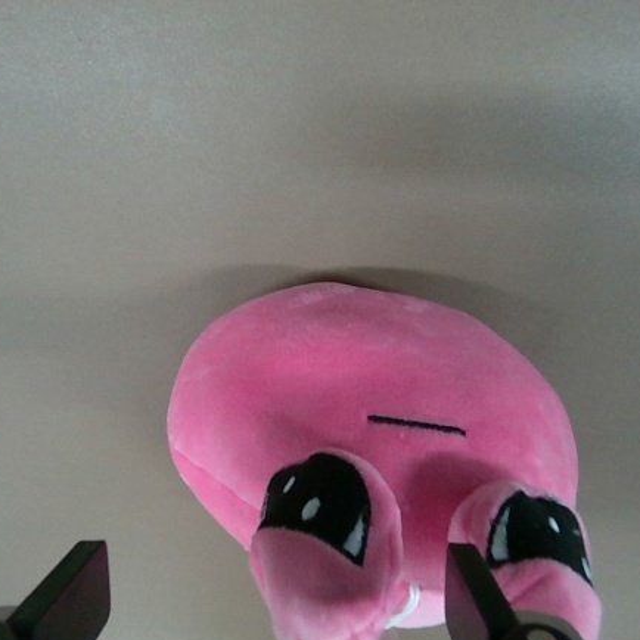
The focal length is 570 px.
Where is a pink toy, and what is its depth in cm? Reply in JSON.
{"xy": [359, 428], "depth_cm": 20.3}
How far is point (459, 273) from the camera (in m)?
0.309
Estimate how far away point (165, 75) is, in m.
0.270
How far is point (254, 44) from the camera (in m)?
0.264
